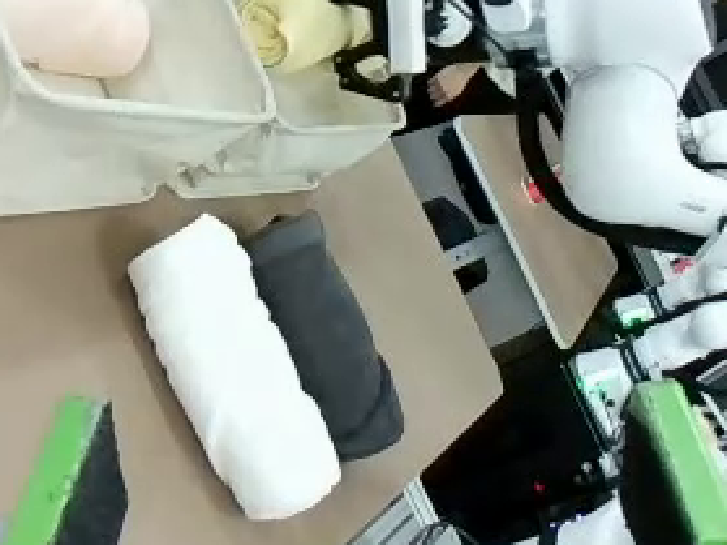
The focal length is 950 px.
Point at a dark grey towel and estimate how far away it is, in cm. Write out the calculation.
Position in the image: (306, 295)
Edges: (275, 222), (379, 450)
Size in pixels = √((379 - 275)² + (450 - 222)²) = 251 px
Actual size ≈ 20.3 cm
Distance from the camera = focal length × actual size / size in pixels = 950 × 20.3 / 251 = 76.8 cm
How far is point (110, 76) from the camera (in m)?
0.730
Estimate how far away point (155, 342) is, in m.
0.631
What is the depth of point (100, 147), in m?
0.556
